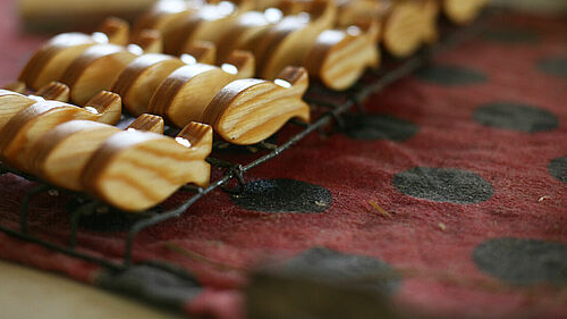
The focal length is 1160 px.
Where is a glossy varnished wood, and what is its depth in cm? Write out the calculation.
Pixel: (147, 166)
Endpoints: (83, 184), (211, 148)
Size in the image = √((211 − 83)² + (184 − 148)²) = 133 px
Actual size ≈ 4.3 cm
Distance = focal length × actual size ÷ size in the image = 1160 × 4.3 ÷ 133 = 37.5 cm
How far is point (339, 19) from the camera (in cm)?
51.3
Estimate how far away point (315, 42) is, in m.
0.461
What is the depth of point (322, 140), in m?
0.469
